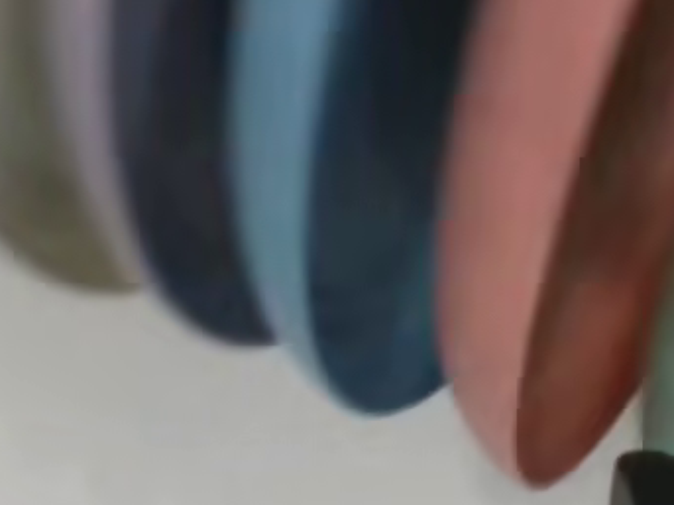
**Question:** The spot at pixel (91, 346) is how far from the camera?
**Answer:** 42.3 cm

**Question:** The spot at pixel (547, 40) is how far from the camera?
**Answer:** 15.6 cm

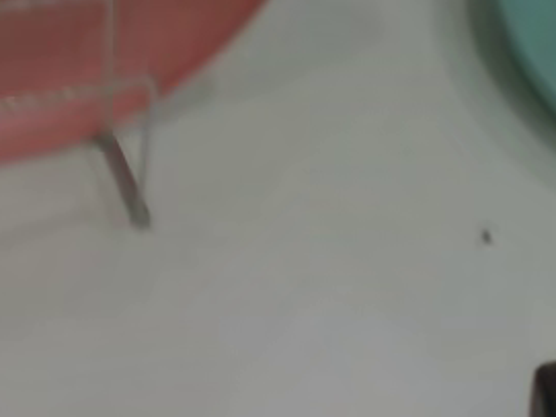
**Question:** The spot at pixel (222, 220) is how far from the camera?
**Answer:** 48.4 cm

**Question:** The spot at pixel (234, 93) is how far from the camera?
**Answer:** 51.3 cm

